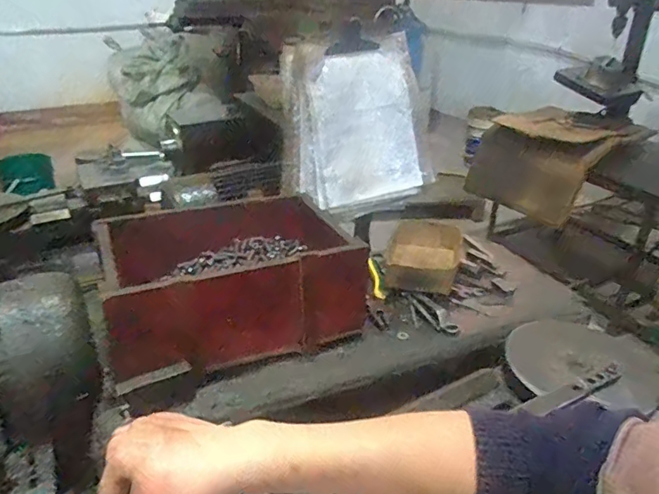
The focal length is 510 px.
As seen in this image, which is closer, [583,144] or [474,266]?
[474,266]

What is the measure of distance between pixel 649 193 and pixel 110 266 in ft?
7.667

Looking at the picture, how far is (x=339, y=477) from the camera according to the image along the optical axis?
331 mm

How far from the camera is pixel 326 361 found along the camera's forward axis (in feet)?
2.500

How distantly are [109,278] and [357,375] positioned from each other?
14.68 inches

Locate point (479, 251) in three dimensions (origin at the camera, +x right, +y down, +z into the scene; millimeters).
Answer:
(309, 10, 1038)

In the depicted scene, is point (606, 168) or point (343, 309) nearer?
point (343, 309)

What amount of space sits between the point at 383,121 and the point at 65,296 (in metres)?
0.664

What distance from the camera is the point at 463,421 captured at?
1.164 feet

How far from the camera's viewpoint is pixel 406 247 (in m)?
1.025

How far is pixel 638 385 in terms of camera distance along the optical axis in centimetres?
67.0

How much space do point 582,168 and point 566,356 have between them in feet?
5.972

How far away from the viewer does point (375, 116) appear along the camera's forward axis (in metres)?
1.009

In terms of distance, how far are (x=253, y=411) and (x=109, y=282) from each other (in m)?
0.260

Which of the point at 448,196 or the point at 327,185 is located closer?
the point at 327,185

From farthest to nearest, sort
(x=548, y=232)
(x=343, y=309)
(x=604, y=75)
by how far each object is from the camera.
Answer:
(x=548, y=232)
(x=604, y=75)
(x=343, y=309)

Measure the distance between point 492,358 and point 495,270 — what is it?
0.807ft

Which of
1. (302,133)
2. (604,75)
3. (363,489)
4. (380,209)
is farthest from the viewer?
(604,75)

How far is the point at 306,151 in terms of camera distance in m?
0.962

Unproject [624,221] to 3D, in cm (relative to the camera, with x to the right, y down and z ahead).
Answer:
(147.7, -12.9, 253.0)

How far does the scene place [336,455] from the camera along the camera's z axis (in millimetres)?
335

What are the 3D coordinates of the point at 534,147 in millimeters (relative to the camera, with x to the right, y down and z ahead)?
(895, -436, 2207)

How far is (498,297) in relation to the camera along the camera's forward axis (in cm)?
89.8
